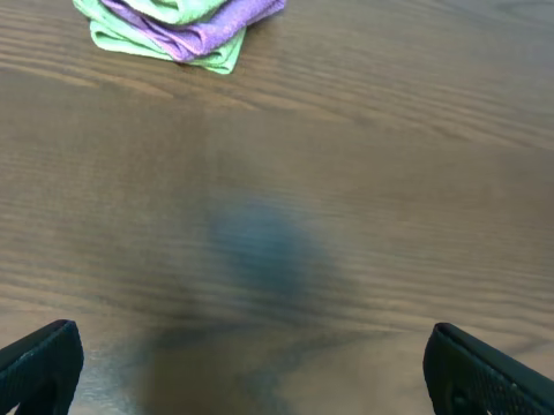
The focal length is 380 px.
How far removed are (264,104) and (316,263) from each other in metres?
0.15

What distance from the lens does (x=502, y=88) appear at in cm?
41.9

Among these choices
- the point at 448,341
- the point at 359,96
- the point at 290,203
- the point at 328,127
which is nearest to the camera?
the point at 448,341

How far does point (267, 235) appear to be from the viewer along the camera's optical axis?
0.878 feet

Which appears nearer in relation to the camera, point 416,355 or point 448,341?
point 448,341

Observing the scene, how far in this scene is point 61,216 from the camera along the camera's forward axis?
0.782ft

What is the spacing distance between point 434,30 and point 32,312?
48.3cm

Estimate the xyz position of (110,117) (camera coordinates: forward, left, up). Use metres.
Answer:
(0.284, 0.131, 0.071)

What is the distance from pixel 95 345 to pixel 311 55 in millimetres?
315

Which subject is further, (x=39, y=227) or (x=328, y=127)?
(x=328, y=127)

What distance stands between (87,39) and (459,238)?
0.36 metres

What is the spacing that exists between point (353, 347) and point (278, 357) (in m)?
0.05

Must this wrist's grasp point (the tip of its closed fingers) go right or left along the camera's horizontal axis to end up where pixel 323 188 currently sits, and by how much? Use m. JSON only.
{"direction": "right", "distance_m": 0.044}

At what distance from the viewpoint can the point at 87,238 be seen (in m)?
0.23

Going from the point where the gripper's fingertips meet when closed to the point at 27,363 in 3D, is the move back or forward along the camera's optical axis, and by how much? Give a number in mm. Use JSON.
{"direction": "back", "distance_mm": 24}

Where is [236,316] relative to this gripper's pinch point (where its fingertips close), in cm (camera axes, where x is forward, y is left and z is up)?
(14.1, 1.8, -3.5)

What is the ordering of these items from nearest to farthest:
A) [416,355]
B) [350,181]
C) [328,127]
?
1. [416,355]
2. [350,181]
3. [328,127]

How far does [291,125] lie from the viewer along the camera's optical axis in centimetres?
32.4

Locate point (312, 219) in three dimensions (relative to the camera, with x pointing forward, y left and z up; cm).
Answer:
(28.3, -2.6, -0.9)

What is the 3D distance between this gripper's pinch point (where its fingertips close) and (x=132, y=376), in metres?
0.15

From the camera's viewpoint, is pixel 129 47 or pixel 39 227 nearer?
pixel 39 227

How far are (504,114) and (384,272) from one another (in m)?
0.24

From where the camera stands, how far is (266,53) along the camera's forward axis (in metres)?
0.36

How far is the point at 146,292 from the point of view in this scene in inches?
9.01

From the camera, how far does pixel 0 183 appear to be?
23.8 cm

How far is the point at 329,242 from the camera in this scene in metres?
0.28

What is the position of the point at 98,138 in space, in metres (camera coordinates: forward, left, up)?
(0.273, 0.134, 0.052)
